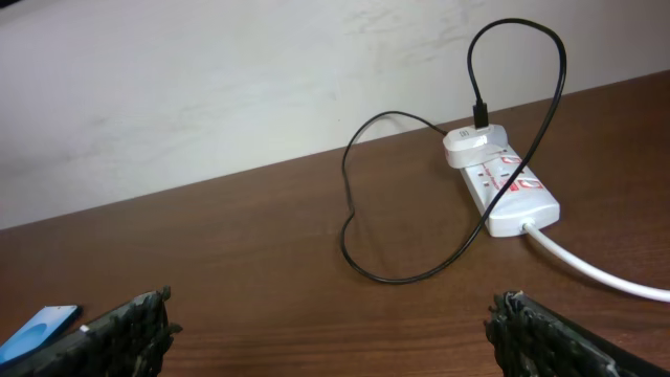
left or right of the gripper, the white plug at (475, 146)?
Right!
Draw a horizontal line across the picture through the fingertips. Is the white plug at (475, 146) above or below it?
Above.
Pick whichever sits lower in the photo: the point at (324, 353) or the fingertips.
The point at (324, 353).
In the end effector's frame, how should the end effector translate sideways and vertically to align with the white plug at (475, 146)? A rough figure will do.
16 cm right / 5 cm down.
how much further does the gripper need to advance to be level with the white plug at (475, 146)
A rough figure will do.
30 cm forward.
